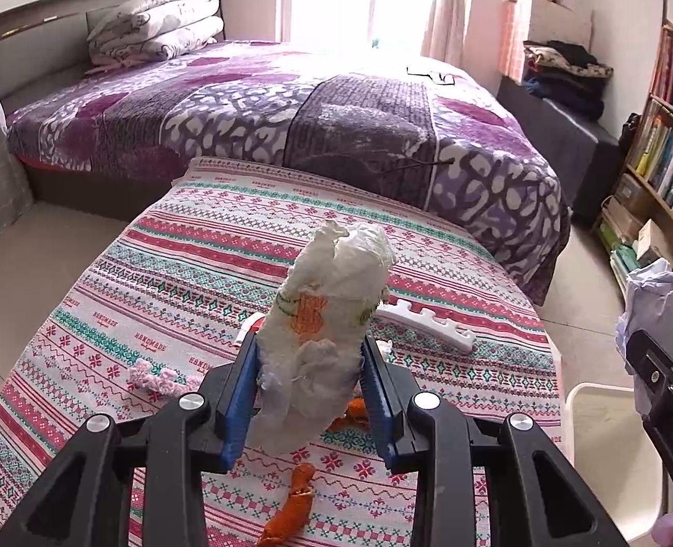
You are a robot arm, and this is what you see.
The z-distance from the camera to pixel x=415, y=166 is 20.1in.
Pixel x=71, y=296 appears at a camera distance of 11.7in.
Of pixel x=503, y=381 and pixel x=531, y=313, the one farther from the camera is pixel x=531, y=313.
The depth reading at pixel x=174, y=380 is 10.2in.
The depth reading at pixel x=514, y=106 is 64.6in.
